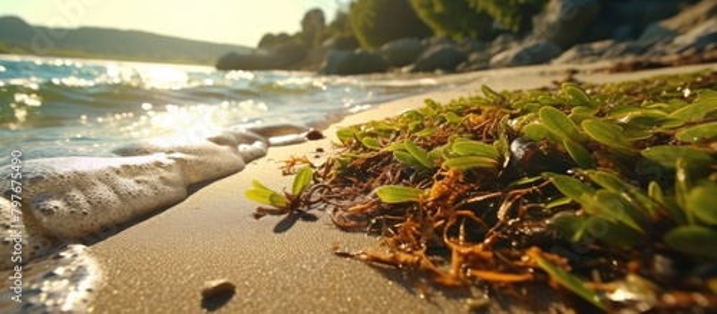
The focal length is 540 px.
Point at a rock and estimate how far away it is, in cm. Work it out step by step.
Location: (526, 55)
Endpoints: (491, 62), (561, 49)
Span in pixels = √((561 - 491)² + (62 - 49)²) = 71 px
Physical span ≈ 62.5 cm
Distance = focal length · physical span / span in pixels = 540 · 62.5 / 71 = 475.4 cm
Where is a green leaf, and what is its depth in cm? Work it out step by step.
Location: (624, 191)
Endpoints: (585, 171), (656, 211)
Span in pixels = √((656 - 585)² + (211 - 171)²) = 81 px
Physical span ≈ 6.3 cm
Distance = focal length · physical span / span in pixels = 540 · 6.3 / 81 = 42.0 cm
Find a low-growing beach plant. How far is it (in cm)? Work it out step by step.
Location: (281, 197)
Endpoints: (254, 212), (310, 182)
Span in pixels = √((310 - 254)² + (212 - 182)²) = 64 px
Physical span ≈ 7.4 cm
Distance = focal length · physical span / span in pixels = 540 · 7.4 / 64 = 62.4 cm
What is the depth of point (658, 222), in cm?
38.6
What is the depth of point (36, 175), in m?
0.630
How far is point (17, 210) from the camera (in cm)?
58.1
